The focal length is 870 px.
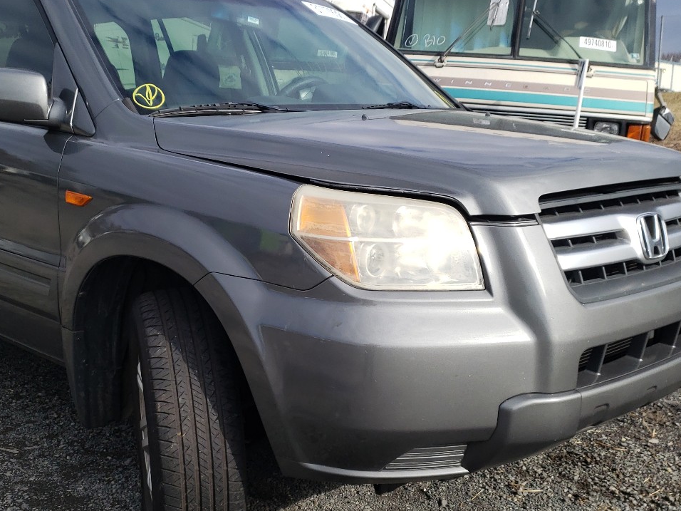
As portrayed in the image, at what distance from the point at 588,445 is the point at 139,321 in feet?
6.18

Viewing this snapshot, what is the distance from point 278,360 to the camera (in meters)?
2.09

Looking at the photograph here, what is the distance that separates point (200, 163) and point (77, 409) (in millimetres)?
938

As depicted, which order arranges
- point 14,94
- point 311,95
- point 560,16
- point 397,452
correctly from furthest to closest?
1. point 560,16
2. point 311,95
3. point 14,94
4. point 397,452

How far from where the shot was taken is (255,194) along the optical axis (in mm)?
2211

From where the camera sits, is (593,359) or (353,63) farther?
(353,63)

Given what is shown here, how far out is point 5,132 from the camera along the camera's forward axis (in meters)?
2.98

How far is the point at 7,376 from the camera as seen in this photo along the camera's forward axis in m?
4.00

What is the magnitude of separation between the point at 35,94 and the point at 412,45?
6441mm

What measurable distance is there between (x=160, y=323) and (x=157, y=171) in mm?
436

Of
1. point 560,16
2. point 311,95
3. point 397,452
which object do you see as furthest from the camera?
point 560,16

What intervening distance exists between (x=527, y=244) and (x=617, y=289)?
34cm

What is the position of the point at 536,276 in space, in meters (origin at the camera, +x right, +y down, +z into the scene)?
(0.47, 0.05, 2.13)

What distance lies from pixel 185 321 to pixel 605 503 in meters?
1.56

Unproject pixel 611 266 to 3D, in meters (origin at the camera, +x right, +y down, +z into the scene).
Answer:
(0.72, 0.03, 2.38)

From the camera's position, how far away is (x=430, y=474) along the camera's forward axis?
215cm

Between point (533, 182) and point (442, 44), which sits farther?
point (442, 44)

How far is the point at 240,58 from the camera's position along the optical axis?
3.12 metres

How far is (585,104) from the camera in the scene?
826 cm

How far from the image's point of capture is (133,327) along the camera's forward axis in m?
2.50

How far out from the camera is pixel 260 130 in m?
2.47

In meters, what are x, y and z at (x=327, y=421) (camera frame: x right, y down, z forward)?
(-0.03, 0.40, 2.07)

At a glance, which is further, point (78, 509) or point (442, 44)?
point (442, 44)
